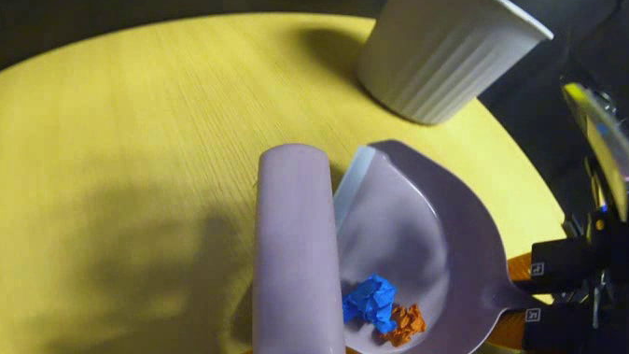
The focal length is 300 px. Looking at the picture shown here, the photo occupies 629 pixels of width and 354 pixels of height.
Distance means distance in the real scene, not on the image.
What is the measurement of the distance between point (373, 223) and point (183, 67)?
0.993ft

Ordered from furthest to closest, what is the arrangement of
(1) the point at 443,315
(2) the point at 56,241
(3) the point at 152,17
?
(3) the point at 152,17, (1) the point at 443,315, (2) the point at 56,241

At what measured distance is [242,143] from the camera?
283mm

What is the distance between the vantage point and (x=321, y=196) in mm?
134

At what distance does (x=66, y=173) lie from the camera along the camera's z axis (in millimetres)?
203

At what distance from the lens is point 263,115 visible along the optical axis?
315 millimetres

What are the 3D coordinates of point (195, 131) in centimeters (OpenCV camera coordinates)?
(-11.5, -5.4, 27.4)

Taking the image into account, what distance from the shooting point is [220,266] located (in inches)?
8.34

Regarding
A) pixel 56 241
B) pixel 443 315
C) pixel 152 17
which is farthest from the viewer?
pixel 152 17

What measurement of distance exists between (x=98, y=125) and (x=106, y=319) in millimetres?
210

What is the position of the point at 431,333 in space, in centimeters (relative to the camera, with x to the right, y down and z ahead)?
(11.2, 16.0, 22.5)

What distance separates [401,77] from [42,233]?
406 mm

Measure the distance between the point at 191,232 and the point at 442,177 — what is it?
24.2 cm

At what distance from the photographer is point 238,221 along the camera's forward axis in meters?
0.237

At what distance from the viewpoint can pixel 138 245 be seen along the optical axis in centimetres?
19.7

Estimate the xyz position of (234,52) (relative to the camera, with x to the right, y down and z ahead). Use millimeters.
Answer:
(-105, -198, 370)

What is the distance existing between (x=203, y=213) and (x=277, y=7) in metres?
0.463

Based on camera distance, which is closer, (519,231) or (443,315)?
(443,315)

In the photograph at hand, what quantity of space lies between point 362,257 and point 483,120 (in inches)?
17.17

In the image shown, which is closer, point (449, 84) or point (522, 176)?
point (449, 84)

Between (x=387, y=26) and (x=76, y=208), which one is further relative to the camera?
(x=387, y=26)

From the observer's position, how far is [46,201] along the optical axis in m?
0.181

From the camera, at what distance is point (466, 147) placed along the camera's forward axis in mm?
423
